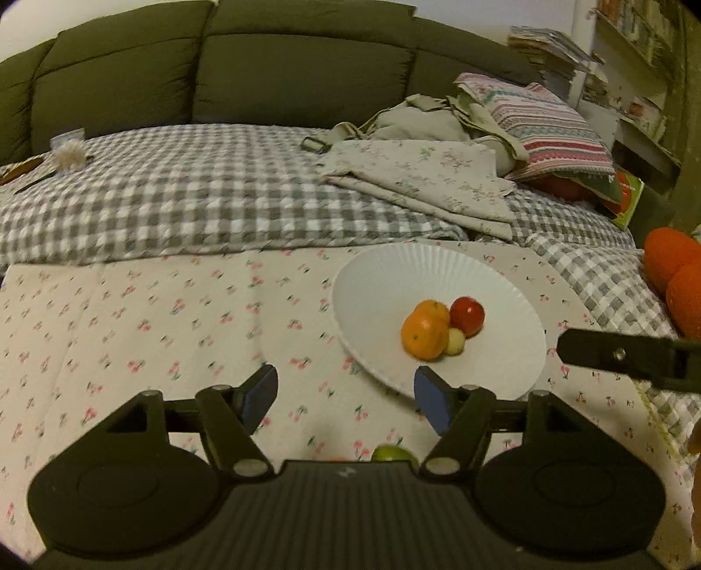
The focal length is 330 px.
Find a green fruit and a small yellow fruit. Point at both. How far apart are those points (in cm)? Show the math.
Green fruit: pixel (393, 452), depth ≈ 19.8 cm
Small yellow fruit: pixel (454, 341), depth ≈ 28.3 cm
Difference in the image plane ≈ 9.1 cm
Depth difference = 28.3 - 19.8 = 8.5 cm
Straight-line distance = √(difference in the image plane² + depth difference²) = √(9.1² + 8.5²) = 12.5 cm
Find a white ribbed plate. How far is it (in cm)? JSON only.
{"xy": [503, 302], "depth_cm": 32.5}
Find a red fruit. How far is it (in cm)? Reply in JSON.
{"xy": [466, 315], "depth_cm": 29.7}
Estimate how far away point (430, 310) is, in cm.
29.7
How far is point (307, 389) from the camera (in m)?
0.254
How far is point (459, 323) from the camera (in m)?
0.300
